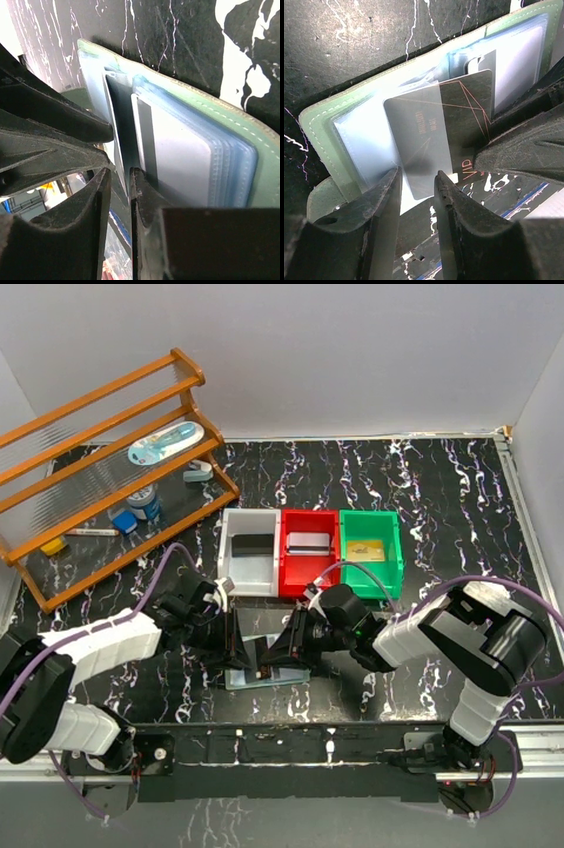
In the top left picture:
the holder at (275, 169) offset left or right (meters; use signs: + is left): -0.047
